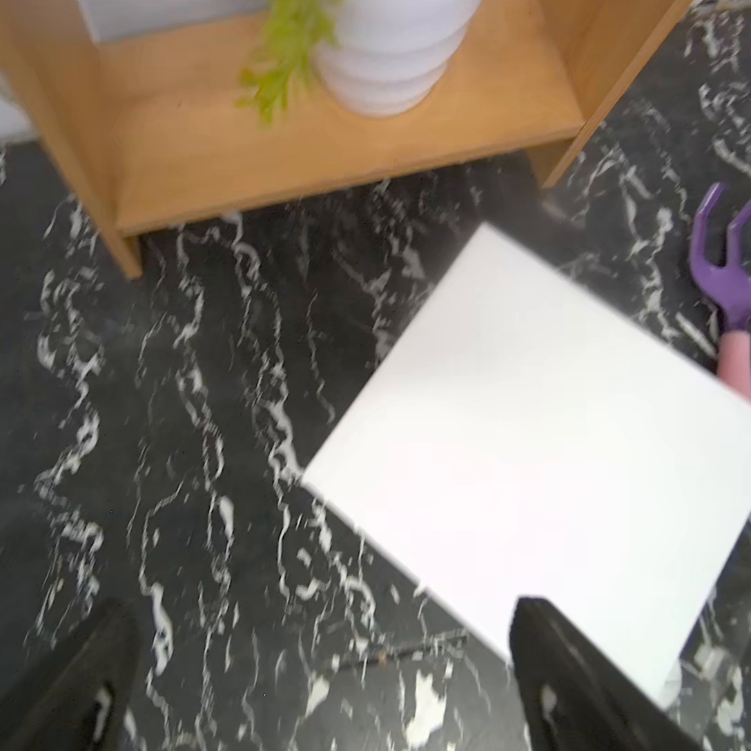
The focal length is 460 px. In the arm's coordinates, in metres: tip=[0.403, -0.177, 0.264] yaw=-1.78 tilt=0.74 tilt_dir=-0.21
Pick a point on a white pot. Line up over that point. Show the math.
White pot: pixel (405, 12)
Spot straight below the gripper: (327, 533)
Gap right in the picture ≈ 0.040 m
Gap up in the picture ≈ 0.251 m
Picture right, in the arm's axes = (cos(yaw), sin(yaw)) = (cos(-1.78), sin(-1.78)) = (-0.208, -0.978)
Picture up, in the arm's axes = (-sin(yaw), cos(yaw)) = (0.978, -0.208)
Move = gap right · picture right + gap up · picture up = 0.040 · (-0.208, -0.978) + 0.251 · (0.978, -0.208) = (0.237, -0.091) m
Goal = tip + move = (0.403, -0.177) + (0.237, -0.091) = (0.640, -0.268) m
Length of the move = √(0.237² + (-0.091)²) = 0.254 m
Already lined up (within 0.02 m)? 0.254 ≥ 0.02, so no
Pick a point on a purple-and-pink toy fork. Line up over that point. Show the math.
Purple-and-pink toy fork: pixel (745, 297)
Spot straight below the gripper: (327, 533)
Gap right in the picture ≈ 0.336 m
Gap up in the picture ≈ 0.170 m
Picture right, in the arm's axes = (cos(yaw), sin(yaw)) = (cos(-1.78), sin(-1.78)) = (-0.208, -0.978)
Picture up, in the arm's axes = (-sin(yaw), cos(yaw)) = (0.978, -0.208)
Move = gap right · picture right + gap up · picture up = 0.336 · (-0.208, -0.978) + 0.170 · (0.978, -0.208) = (0.096, -0.364) m
Goal = tip + move = (0.403, -0.177) + (0.096, -0.364) = (0.499, -0.541) m
Length of the move = √(0.096² + (-0.364)²) = 0.376 m
Already lined up (within 0.02 m)? 0.376 ≥ 0.02, so no
